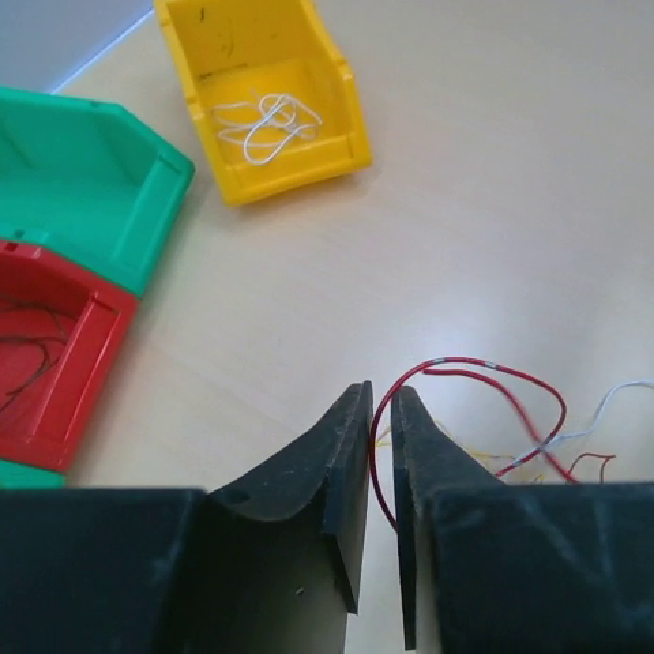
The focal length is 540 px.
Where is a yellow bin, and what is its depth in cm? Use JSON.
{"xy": [259, 61], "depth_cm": 49.0}
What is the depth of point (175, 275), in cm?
40.3
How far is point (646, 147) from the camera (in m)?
0.475
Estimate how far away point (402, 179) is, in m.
0.449
